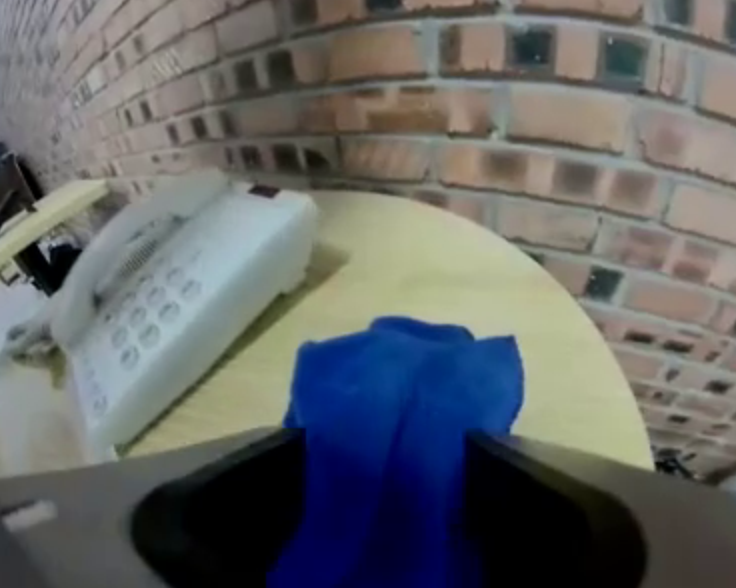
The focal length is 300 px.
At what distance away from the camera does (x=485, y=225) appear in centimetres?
33.8

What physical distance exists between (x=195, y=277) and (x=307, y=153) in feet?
0.901

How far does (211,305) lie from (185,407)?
6.8 cm

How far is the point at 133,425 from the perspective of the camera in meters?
0.148

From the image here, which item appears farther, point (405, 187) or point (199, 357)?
point (405, 187)

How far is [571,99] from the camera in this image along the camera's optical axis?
0.687ft

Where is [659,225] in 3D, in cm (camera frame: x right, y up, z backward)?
(30.2, 6.9, -23.3)

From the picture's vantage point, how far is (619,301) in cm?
30.9

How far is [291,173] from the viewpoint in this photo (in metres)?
0.424

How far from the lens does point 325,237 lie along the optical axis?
0.305m

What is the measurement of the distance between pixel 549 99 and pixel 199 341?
341 millimetres

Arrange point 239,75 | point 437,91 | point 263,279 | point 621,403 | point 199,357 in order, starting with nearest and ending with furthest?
point 621,403
point 199,357
point 263,279
point 437,91
point 239,75

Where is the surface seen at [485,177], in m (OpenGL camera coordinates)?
(0.127, 0.127, -0.300)

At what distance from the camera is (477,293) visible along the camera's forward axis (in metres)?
0.218

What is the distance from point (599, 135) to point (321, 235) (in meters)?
0.292

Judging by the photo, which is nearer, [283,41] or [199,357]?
[199,357]

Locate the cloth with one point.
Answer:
[397, 555]

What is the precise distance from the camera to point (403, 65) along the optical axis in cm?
25.9
